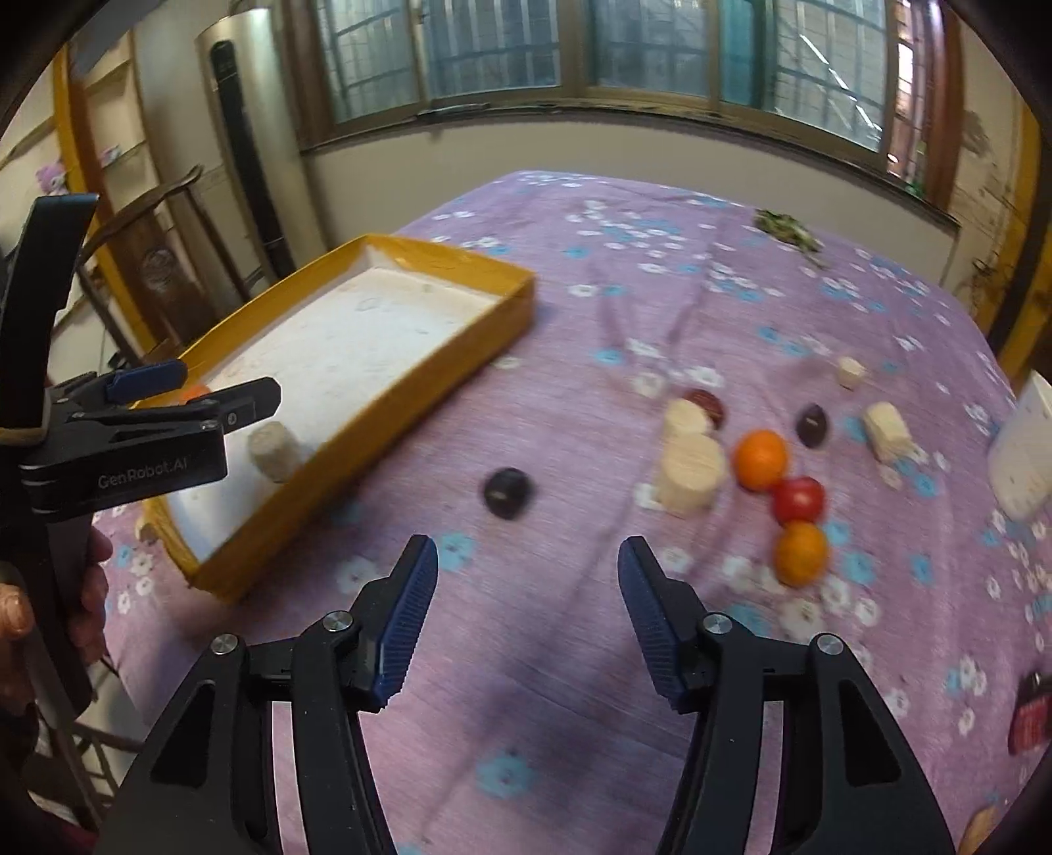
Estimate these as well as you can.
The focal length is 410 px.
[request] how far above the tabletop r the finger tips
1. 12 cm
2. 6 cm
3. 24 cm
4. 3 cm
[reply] 2. 6 cm
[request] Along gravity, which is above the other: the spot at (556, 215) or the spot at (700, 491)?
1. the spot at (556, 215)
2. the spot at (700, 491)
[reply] 2. the spot at (700, 491)
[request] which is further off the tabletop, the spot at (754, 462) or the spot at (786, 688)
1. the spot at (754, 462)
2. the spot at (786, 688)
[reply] 2. the spot at (786, 688)
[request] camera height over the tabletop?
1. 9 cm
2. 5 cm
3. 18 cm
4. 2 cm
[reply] 3. 18 cm
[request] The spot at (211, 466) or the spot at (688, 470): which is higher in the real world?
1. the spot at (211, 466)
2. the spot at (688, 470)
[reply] 1. the spot at (211, 466)
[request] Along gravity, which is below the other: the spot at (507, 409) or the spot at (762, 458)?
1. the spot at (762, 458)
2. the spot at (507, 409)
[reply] 2. the spot at (507, 409)
